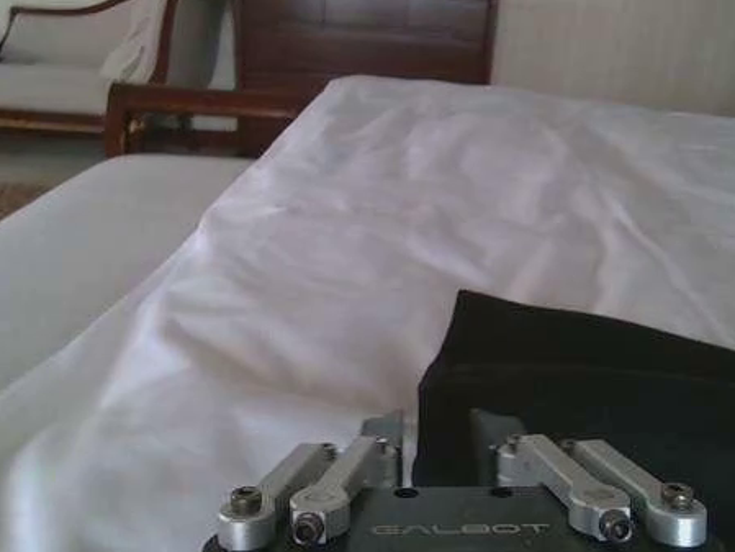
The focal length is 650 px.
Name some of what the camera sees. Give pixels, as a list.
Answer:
- dark fabric [665,454]

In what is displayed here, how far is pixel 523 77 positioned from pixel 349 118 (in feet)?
8.394

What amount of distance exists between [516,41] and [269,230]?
3.078 metres

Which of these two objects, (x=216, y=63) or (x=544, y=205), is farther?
(x=216, y=63)

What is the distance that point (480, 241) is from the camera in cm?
54.9

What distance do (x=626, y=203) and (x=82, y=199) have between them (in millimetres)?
922

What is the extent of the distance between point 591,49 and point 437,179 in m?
2.948

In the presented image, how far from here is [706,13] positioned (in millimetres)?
3169

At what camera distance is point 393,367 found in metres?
0.367

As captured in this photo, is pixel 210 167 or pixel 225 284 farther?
pixel 210 167

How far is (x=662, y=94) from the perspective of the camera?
3.332 m

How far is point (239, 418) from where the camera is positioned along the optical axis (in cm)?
29.9

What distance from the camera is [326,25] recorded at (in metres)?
2.847

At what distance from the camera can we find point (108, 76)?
2.875 m

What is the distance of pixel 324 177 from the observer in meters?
0.733

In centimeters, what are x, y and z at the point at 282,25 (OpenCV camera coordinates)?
(-36.8, -109.4, 285.5)

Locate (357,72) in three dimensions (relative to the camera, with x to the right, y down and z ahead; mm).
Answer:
(-41, -917, 2936)
